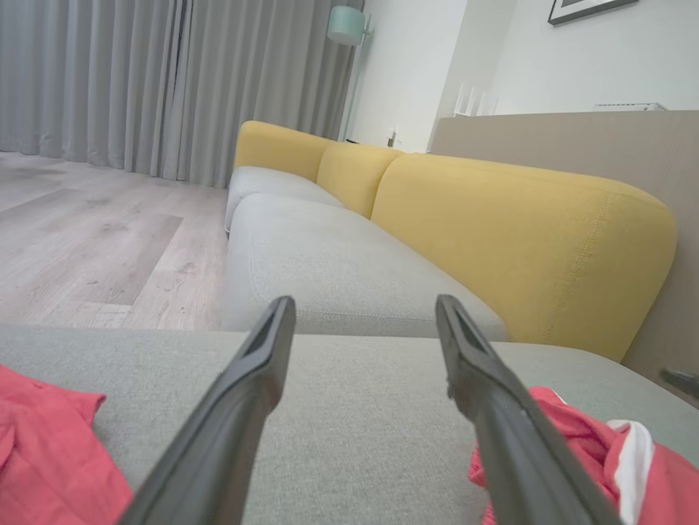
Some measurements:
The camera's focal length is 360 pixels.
Seen from the camera, the yellow backrest at (x=515, y=240) lies further off than the spot at pixel (x=330, y=296) by about 8.1 inches.
In this photo, of the spot at pixel (x=694, y=271) and the spot at pixel (x=422, y=165), the more distant one is the spot at pixel (x=422, y=165).
From the yellow backrest at (x=515, y=240) to the spot at pixel (x=330, y=296) it is 19.1 inches.
distance from the spot at pixel (x=422, y=165) to the spot at pixel (x=491, y=382) is roughly 53.8 inches
The difference in camera distance, the spot at pixel (x=23, y=155) minus the spot at pixel (x=491, y=382), is 107.4 inches.
